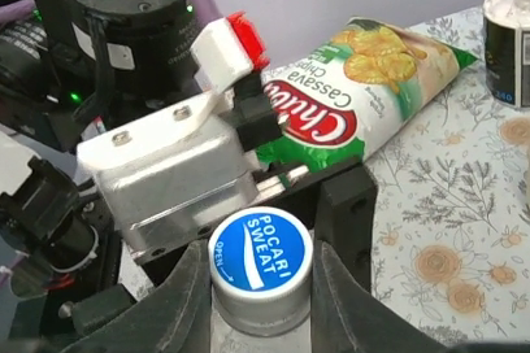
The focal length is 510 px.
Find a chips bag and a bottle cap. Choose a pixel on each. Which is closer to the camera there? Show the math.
Chips bag: pixel (340, 101), depth ≈ 52.3 cm
Bottle cap: pixel (260, 247), depth ≈ 13.5 cm
Comparison: 13.5 < 52.3
Answer: bottle cap
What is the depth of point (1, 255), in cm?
66.6
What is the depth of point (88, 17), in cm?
19.6
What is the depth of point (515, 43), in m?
0.50
